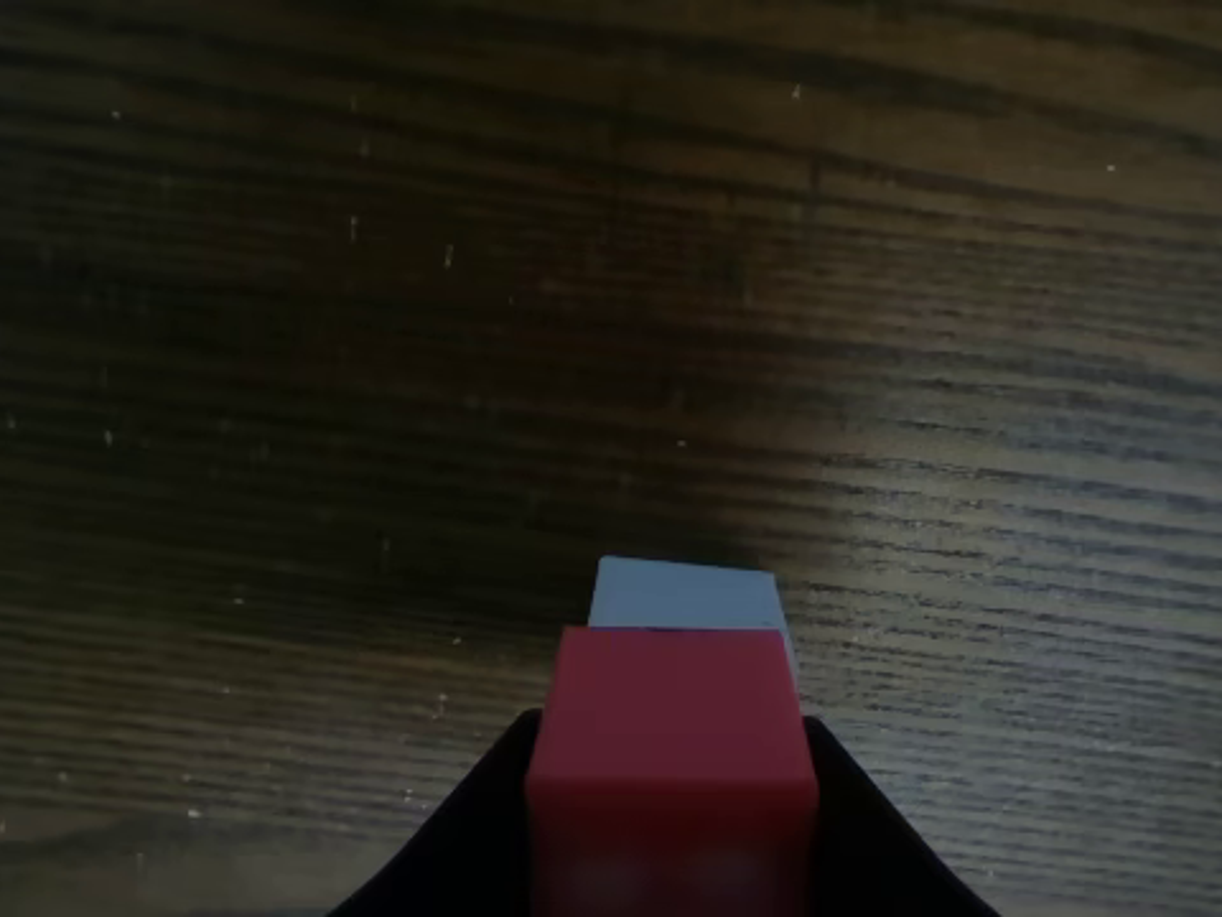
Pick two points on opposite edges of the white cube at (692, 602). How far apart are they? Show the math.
Physical span ~ 2.7 cm
Endpoints: (596, 580), (784, 623)
Span in pixels = sqrt((784 - 596)**2 + (623 - 580)**2) = 193 px
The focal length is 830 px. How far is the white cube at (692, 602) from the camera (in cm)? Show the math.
Distance = focal length * physical span / span in pixels = 830 * 2.7 / 193 = 11.6 cm
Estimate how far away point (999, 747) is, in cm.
13.1
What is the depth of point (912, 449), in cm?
11.7
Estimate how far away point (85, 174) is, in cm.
10.8
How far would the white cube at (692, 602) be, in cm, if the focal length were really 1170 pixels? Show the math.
Distance = focal length * physical span / span in pixels = 1170 * 2.7 / 193 = 16.4 cm
